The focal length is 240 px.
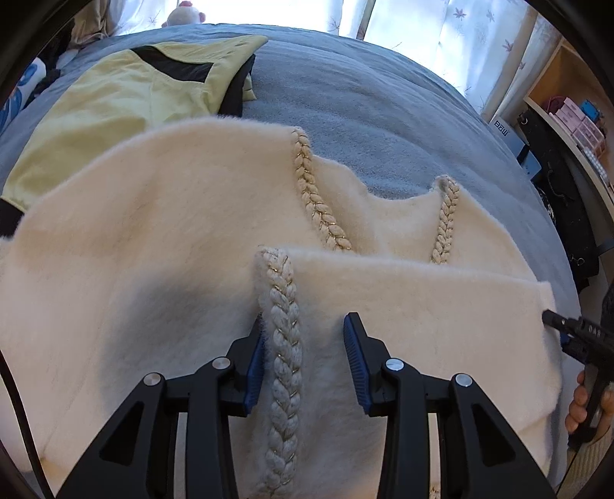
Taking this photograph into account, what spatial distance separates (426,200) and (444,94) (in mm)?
577

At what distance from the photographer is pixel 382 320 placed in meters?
0.122

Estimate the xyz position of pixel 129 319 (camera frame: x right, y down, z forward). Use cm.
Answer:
(-8.2, 2.7, 8.5)

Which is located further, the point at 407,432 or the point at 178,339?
the point at 178,339

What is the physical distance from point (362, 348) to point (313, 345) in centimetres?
2.7

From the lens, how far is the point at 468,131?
0.366m

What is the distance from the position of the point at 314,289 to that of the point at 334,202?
0.211 ft

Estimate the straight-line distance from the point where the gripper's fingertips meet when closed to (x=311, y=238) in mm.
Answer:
48

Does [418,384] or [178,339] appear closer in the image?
[418,384]

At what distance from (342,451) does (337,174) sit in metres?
0.170

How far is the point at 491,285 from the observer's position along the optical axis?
6.34 inches

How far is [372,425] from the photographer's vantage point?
0.100 metres

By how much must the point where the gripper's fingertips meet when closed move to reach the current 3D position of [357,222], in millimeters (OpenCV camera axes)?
(34, -60, 20)

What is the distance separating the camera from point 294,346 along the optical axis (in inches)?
4.01

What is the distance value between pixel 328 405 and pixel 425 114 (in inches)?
17.40

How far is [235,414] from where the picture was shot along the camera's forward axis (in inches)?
2.53

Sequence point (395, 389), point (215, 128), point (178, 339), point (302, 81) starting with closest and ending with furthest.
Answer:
point (395, 389) → point (178, 339) → point (215, 128) → point (302, 81)

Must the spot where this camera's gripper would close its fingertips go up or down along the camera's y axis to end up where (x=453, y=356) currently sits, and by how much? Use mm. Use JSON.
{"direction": "down", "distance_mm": 29}

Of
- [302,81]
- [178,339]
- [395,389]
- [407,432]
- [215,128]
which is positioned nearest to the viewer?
[407,432]

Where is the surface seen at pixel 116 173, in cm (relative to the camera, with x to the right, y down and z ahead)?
(-10.8, -5.0, 9.6)

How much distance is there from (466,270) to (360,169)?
12.5 centimetres

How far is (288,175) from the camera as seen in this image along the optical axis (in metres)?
0.145

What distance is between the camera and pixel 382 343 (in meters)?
0.091

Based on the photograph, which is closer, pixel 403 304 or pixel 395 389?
pixel 395 389

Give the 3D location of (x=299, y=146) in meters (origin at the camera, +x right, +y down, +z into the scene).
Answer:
(-0.005, -0.079, 0.150)

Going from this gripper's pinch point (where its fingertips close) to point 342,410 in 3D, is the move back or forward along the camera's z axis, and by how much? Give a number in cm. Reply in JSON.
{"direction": "back", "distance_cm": 3.2}

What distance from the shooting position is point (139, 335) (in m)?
0.085
